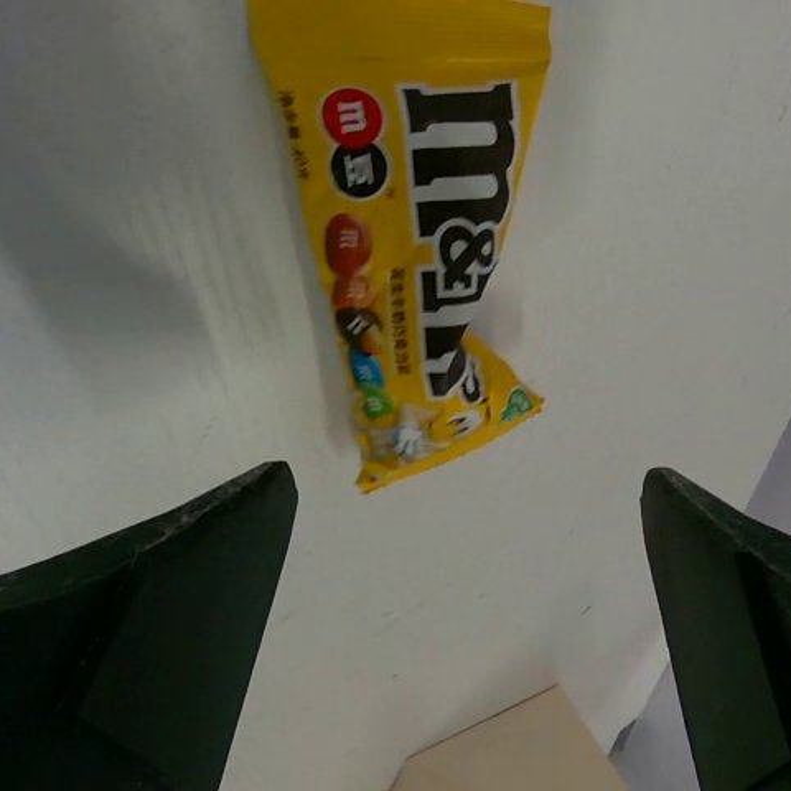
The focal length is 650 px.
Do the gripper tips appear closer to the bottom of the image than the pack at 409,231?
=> yes
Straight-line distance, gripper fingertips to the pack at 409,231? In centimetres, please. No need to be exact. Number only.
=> 6
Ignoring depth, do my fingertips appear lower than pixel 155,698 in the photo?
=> no
